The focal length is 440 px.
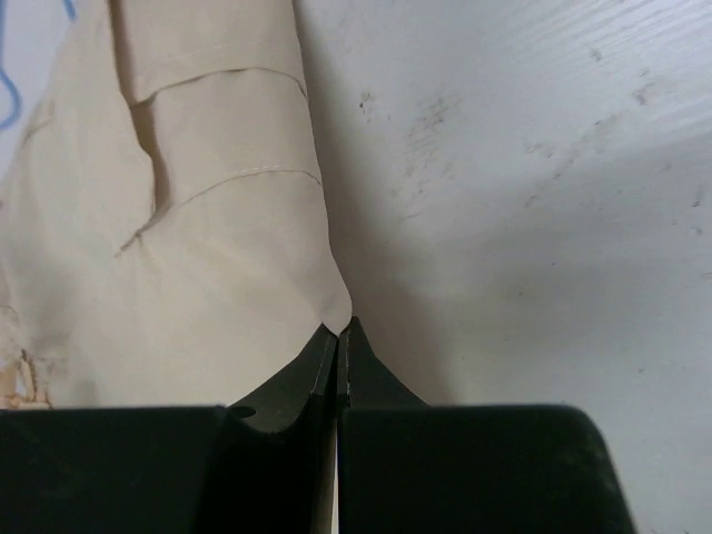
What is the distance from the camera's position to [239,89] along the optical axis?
0.193 m

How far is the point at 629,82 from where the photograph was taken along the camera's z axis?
0.415 ft

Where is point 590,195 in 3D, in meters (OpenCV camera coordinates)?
(0.075, -0.024, 0.142)

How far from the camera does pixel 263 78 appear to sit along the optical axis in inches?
7.32

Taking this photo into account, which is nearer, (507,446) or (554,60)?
(507,446)

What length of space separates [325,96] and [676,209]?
0.133 metres

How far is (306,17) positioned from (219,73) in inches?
1.94

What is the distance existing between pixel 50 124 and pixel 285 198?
0.221 m

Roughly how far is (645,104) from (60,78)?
315 mm

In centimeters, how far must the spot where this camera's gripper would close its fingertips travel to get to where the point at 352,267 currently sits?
6.0

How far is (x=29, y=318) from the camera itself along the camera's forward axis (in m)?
0.392

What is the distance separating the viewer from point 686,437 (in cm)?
15.0

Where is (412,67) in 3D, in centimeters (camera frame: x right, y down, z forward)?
(2.0, -7.4, 15.9)

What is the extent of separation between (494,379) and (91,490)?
0.573 ft

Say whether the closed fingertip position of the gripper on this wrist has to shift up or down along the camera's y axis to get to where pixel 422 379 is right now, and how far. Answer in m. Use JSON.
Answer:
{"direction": "down", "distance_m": 0.032}

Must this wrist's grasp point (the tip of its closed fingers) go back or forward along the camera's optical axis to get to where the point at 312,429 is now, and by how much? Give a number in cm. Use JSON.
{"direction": "back", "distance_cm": 10.9}

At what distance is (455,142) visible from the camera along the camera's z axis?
0.160 metres

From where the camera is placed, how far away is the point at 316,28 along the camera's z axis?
0.174 meters

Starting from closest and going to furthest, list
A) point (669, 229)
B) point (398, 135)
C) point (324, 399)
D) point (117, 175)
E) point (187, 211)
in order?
point (324, 399) → point (669, 229) → point (398, 135) → point (187, 211) → point (117, 175)

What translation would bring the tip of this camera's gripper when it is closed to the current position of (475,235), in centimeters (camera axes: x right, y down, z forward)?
(5.0, -3.3, 1.9)

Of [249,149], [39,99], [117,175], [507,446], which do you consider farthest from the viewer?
[39,99]

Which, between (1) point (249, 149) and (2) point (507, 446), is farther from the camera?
(1) point (249, 149)

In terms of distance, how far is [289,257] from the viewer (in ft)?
0.623

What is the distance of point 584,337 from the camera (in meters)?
0.158

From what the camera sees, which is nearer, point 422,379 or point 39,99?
point 422,379

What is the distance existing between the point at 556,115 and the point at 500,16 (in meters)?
0.036

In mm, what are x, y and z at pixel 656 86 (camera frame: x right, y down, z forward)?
(85, -52, 123)
